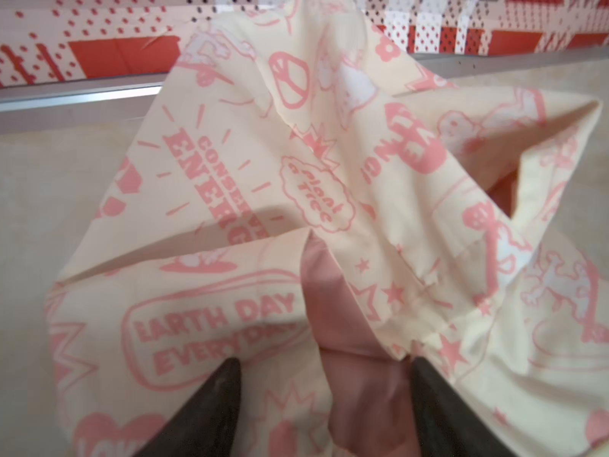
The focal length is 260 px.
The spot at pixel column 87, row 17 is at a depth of 176 millimeters.
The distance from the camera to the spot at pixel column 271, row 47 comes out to 138 millimeters.
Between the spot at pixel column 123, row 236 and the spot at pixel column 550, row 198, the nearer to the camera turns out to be the spot at pixel column 550, row 198.
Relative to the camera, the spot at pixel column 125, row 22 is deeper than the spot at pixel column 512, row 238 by 110 millimeters.
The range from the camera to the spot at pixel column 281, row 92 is 139 millimeters.
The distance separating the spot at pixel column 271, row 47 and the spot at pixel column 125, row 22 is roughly 120 millimeters.
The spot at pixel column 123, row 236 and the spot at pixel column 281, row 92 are 101 millimeters apart.
